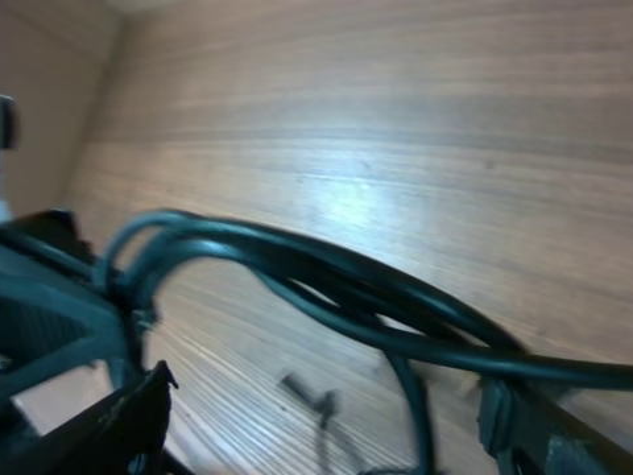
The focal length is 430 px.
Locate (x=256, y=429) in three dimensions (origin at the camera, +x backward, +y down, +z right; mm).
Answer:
(-462, 207, -64)

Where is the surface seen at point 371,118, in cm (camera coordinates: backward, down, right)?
(-46.4, -13.0, 6.0)

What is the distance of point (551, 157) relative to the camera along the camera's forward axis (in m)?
0.344

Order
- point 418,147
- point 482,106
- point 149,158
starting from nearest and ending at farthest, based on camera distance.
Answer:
point 482,106
point 418,147
point 149,158

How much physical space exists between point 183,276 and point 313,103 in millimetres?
289

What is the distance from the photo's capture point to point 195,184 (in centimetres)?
62.7

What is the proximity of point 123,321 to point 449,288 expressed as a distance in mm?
285

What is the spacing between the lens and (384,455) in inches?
14.67

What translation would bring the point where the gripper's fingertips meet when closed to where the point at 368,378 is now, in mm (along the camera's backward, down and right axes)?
(-304, 97, 46)

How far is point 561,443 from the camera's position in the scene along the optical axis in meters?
0.064

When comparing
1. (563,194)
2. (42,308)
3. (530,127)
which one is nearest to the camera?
(42,308)

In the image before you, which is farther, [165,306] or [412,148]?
[165,306]

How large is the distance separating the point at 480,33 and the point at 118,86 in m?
0.713

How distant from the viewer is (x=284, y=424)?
443 millimetres

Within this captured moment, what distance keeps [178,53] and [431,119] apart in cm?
51.6

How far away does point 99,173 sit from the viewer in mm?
814

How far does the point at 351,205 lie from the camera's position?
0.454 metres

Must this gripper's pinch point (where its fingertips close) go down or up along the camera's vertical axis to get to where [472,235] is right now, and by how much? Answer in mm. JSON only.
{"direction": "up", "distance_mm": 36}

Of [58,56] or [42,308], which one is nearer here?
[42,308]

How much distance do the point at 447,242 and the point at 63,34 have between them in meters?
0.849

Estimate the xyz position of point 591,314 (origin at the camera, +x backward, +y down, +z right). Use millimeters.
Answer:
(-304, 57, 201)

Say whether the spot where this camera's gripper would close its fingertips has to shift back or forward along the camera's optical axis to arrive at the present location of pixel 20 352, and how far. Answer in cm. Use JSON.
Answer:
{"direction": "forward", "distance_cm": 6.9}

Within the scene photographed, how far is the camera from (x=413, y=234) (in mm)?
404

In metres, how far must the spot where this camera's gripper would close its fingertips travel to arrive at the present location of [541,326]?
0.286

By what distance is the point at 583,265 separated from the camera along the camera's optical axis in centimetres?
31.4

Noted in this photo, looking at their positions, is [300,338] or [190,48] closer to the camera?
[300,338]

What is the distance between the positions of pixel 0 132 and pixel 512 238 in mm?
342
